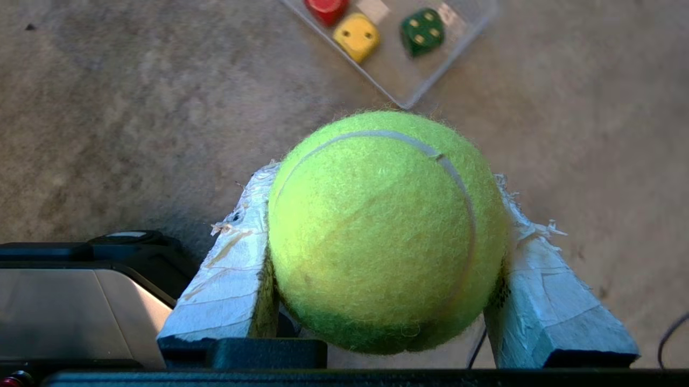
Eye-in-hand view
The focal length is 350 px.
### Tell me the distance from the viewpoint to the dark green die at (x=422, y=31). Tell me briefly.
Depth: 46.4 cm.

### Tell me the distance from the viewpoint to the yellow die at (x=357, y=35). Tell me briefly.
Depth: 46.8 cm.

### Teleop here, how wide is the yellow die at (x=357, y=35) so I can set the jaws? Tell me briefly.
Close to 5.7 cm.

